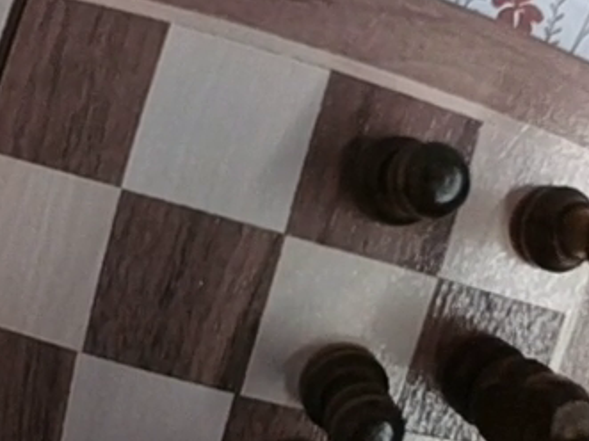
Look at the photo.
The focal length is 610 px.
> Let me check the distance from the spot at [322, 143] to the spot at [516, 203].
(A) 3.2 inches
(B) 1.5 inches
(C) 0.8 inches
B
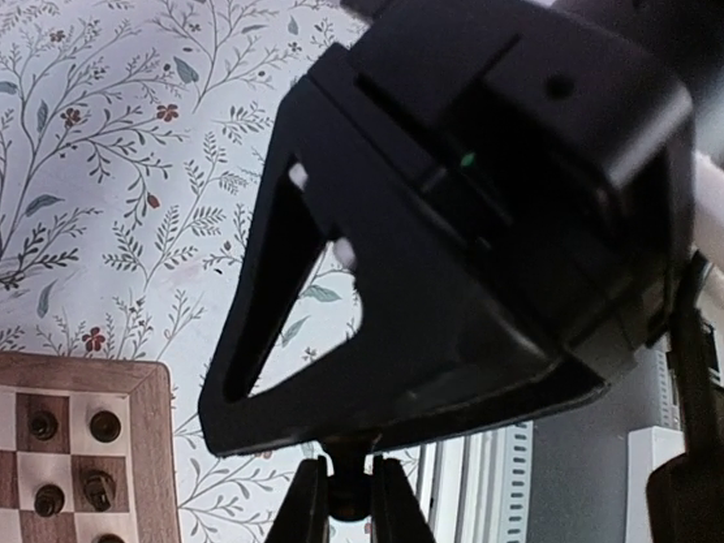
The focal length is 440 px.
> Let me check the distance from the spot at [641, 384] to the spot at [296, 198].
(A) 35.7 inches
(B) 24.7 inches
B
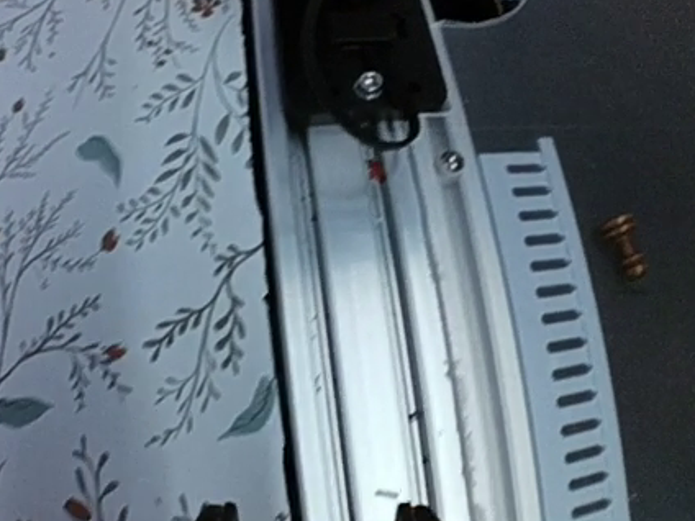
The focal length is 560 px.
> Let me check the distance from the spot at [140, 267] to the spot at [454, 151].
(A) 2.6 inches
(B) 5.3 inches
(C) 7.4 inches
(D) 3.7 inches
B
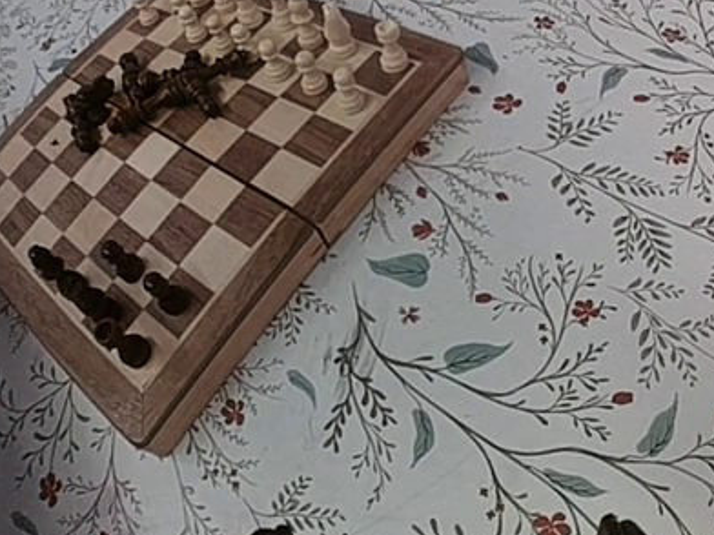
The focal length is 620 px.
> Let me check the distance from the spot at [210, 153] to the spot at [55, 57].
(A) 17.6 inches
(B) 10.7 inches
B
